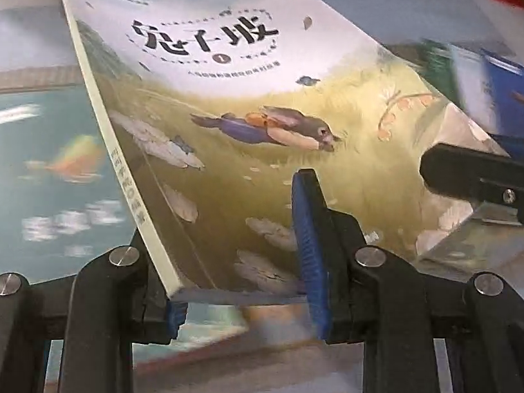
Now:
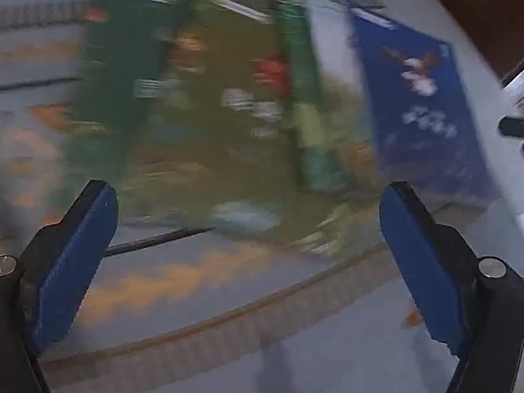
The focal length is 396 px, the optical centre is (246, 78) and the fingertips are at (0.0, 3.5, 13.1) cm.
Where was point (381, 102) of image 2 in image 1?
[511, 143]
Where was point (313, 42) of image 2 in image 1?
[459, 90]
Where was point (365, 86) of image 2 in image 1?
[500, 128]
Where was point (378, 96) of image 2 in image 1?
[509, 138]
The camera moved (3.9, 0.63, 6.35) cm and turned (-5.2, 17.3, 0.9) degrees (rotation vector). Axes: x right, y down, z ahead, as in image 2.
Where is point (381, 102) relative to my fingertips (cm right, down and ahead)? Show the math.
In image 1: (511, 143)
Lens distortion: too large to triangulate
Depth ≈ 35.1 cm
Right of the camera ≈ 12.5 cm
Down from the camera ≈ 2.2 cm
From the fingertips = (right, down, depth) - fingertips = (12.5, 2.2, 35.1) - (0.0, 3.5, 13.1) = (12.5, -1.3, 22.0) cm
If I closed now, would that point be between the fingertips? no
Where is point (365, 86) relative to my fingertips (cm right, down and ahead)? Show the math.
In image 1: (500, 128)
Lens distortion: too large to triangulate
Depth ≈ 35.7 cm
Right of the camera ≈ 11.1 cm
Down from the camera ≈ 0.7 cm
From the fingertips = (right, down, depth) - fingertips = (11.1, 0.7, 35.7) - (0.0, 3.5, 13.1) = (11.1, -2.8, 22.6) cm
If I closed now, would that point be between the fingertips? no
